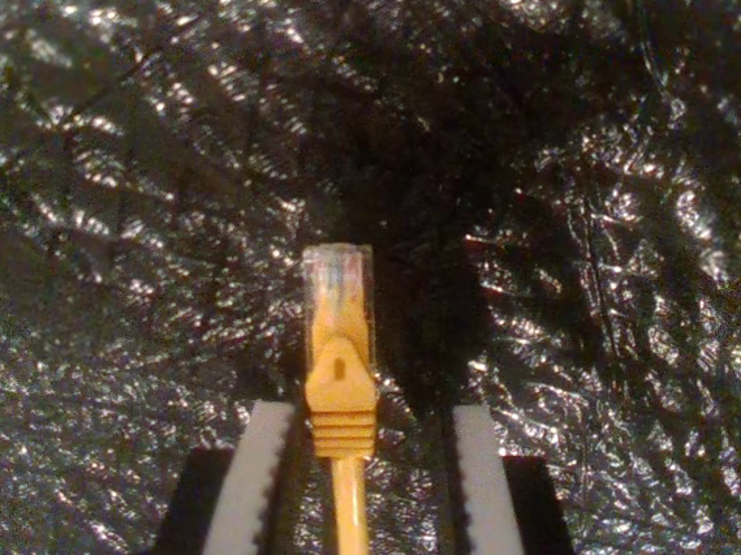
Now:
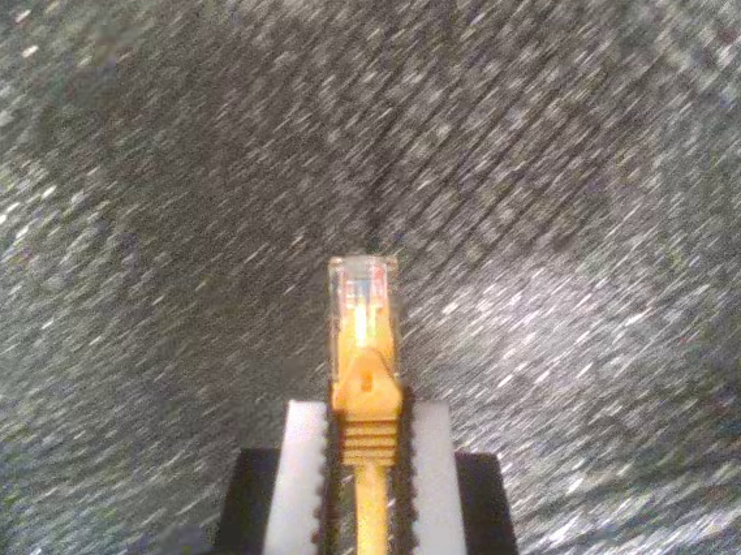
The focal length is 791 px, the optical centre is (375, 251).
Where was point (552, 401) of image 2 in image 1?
out of view
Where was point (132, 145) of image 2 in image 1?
out of view
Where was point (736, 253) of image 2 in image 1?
out of view
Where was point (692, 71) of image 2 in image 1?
out of view
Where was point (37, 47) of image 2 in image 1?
out of view
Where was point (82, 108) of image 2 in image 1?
out of view
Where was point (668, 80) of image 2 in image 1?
out of view
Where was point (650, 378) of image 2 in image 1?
out of view
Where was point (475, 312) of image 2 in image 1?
out of view
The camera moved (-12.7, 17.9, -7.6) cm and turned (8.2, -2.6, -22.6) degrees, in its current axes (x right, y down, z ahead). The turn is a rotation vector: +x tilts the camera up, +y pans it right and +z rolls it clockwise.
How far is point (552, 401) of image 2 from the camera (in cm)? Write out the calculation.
Match in image 1: out of view, so can't triangulate
Estimated depth ≈ 28.1 cm
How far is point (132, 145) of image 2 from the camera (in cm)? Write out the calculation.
Match in image 1: out of view, so can't triangulate
Estimated depth ≈ 27.5 cm
